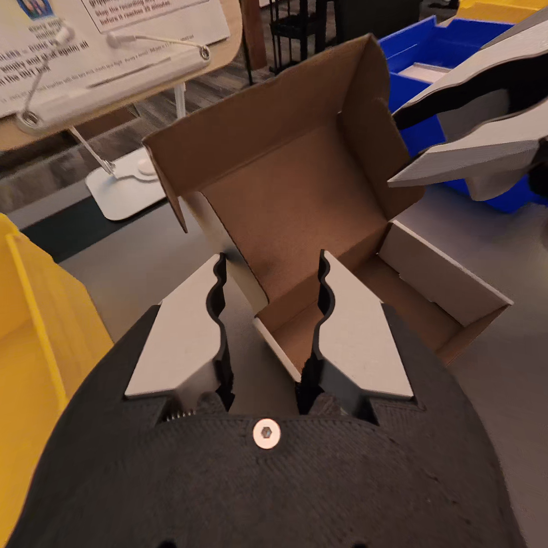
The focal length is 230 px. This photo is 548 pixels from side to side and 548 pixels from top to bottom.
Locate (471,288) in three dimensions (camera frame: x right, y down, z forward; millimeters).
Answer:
(158, 12, 184)

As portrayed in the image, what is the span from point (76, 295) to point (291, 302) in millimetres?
215

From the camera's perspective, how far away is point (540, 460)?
15.7cm

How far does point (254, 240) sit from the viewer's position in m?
0.172

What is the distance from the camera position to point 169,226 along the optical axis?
0.322 meters

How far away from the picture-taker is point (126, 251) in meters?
0.304

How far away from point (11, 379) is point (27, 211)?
291mm

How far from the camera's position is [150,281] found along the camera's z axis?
0.274 metres

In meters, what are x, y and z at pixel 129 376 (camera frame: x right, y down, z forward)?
(-0.041, 0.029, 0.066)

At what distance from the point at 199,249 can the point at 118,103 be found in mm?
180

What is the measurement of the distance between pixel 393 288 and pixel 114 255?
0.342m

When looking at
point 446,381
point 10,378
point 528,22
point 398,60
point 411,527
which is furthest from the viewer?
point 398,60

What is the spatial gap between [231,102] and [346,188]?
0.360 ft

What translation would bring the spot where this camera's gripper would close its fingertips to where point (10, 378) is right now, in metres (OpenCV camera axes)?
(-0.260, 0.118, 0.075)

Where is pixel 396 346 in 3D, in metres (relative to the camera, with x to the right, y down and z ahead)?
(0.040, 0.023, 0.074)

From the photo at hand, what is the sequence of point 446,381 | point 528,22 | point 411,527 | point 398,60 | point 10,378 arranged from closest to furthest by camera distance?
point 411,527 < point 446,381 < point 528,22 < point 10,378 < point 398,60

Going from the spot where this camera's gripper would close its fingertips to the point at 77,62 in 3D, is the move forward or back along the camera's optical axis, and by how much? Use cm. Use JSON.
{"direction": "forward", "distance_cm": 7.1}

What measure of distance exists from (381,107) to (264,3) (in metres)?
5.171

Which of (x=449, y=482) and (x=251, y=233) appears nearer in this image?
(x=449, y=482)

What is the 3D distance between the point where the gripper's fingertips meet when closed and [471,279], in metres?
0.158

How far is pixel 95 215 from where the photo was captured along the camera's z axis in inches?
13.88

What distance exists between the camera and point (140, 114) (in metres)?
2.255

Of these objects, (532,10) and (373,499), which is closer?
(373,499)

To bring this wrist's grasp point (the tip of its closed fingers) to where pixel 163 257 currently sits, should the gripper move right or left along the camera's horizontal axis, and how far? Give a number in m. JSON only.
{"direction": "left", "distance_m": 0.140}

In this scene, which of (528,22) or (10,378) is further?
(10,378)

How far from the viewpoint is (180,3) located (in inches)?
9.72

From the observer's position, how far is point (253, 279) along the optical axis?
0.139 m
